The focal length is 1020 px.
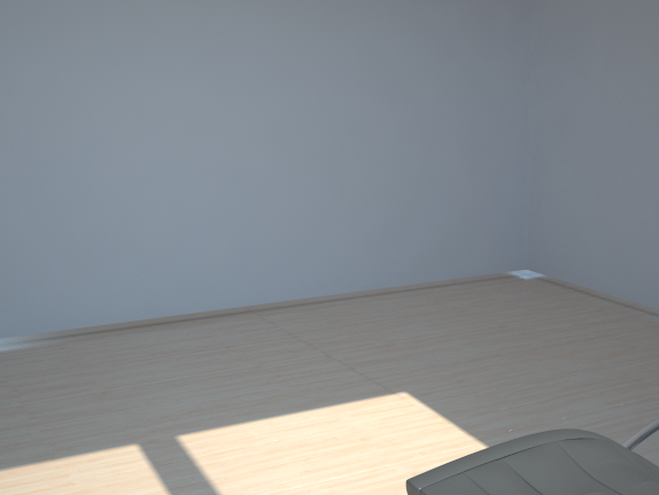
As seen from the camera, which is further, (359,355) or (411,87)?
(411,87)

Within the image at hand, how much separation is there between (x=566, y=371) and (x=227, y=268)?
2.38 meters

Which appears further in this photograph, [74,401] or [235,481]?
[74,401]

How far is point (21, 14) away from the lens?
5.92m

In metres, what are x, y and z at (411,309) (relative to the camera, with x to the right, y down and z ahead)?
(0.56, 0.42, 6.87)

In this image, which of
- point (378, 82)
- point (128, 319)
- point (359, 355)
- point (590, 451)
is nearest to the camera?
point (590, 451)

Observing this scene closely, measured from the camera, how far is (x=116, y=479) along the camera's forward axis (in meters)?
4.24

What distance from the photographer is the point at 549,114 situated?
7.46 metres

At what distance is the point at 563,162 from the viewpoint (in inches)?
290

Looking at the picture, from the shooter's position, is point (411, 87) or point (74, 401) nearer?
point (74, 401)

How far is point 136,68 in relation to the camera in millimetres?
6261

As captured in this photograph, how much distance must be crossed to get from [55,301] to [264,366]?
4.77ft

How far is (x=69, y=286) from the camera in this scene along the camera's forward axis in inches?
248

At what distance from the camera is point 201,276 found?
6.67 meters

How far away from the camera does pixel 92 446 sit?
4.60 metres

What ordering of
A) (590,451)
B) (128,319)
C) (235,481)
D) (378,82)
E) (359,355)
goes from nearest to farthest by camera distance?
(590,451)
(235,481)
(359,355)
(128,319)
(378,82)

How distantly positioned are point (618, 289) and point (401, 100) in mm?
2013

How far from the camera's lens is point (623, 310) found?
676 centimetres

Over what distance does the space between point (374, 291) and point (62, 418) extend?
2.87m

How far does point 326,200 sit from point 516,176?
63.5 inches

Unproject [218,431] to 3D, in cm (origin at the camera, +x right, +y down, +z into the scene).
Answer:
(-51, 85, 474)

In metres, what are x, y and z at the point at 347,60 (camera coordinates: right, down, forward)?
(0.12, -1.26, 6.88)

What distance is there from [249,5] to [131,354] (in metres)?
2.30
